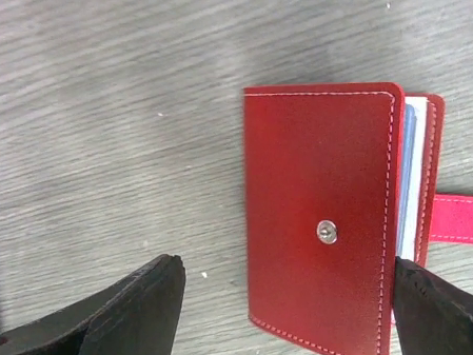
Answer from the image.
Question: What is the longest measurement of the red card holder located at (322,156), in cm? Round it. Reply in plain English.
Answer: It comes to about 10 centimeters.

